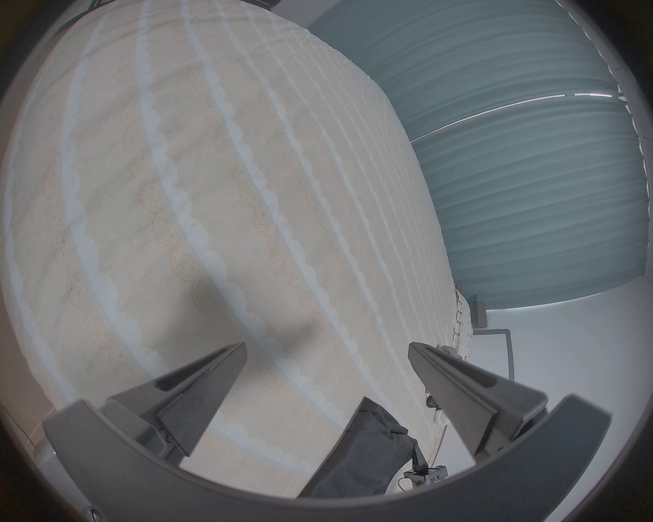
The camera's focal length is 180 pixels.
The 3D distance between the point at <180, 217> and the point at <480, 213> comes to 168.6 centimeters.
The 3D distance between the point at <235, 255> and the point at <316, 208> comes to 11.4 centimeters.
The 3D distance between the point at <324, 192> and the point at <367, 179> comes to 14.7 centimeters.
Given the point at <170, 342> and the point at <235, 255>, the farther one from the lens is the point at <235, 255>.
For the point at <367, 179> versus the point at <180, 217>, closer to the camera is the point at <180, 217>.
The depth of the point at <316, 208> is 20.9 centimeters.
